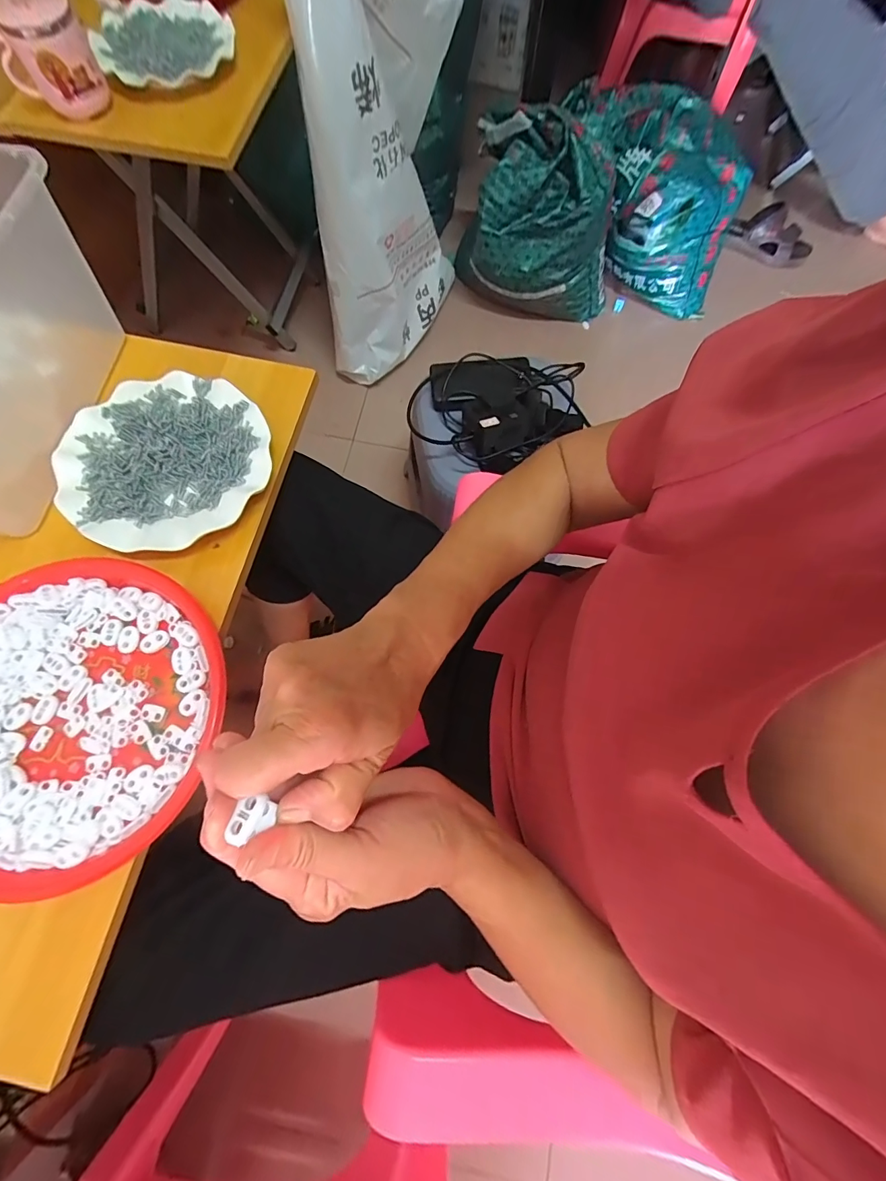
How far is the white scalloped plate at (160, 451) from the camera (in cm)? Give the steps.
Edges: (51, 462), (271, 462)
Physical size ≈ 20.4 cm
Size in pixels = 271 - 51 = 220 px
Focal length ≈ 440 px
Depth = focal length * physical size / size in pixels = 440 * 20.4 / 220 = 40.8 cm
